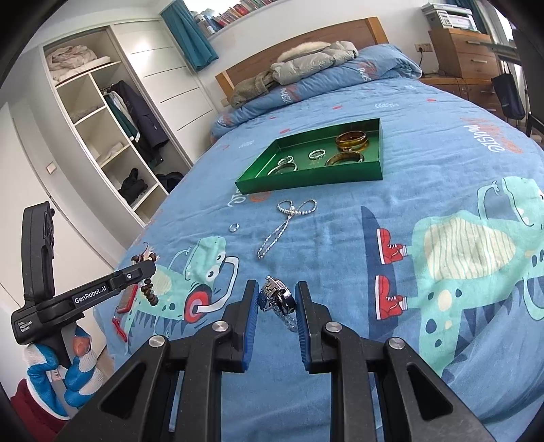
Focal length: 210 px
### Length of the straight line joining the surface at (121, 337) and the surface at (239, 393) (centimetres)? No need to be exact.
Looks like 35 centimetres.

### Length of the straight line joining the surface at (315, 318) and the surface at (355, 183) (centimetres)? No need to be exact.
Looks like 28 centimetres.

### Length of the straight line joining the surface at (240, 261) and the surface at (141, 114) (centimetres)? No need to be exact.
Looks like 158 centimetres.

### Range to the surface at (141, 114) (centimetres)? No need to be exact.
Looks like 115 centimetres.

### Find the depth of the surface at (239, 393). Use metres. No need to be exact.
About 0.17 metres from the camera.

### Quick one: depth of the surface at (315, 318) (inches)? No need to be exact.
Its depth is about 3 inches.

